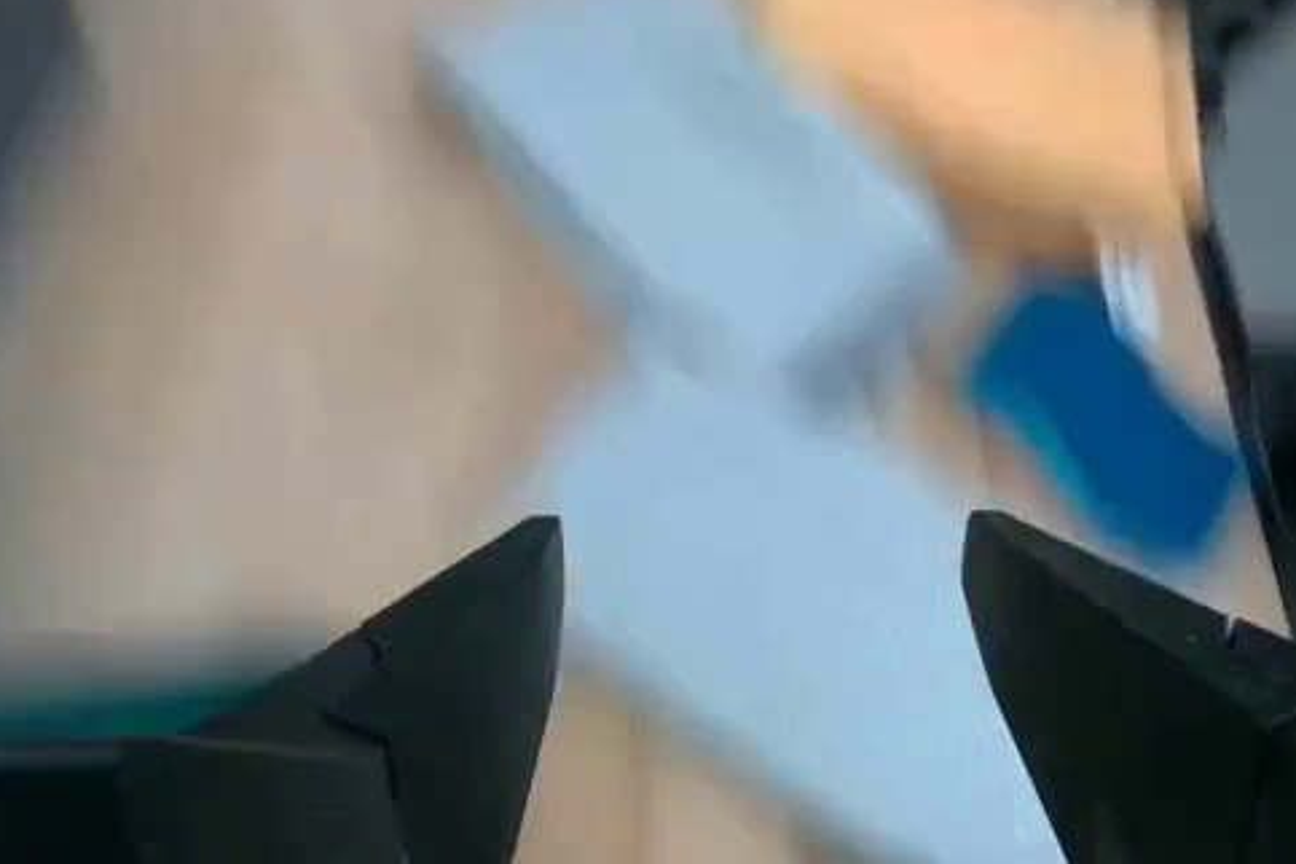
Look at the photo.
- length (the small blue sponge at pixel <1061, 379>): 106mm
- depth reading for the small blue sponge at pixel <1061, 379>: 326mm
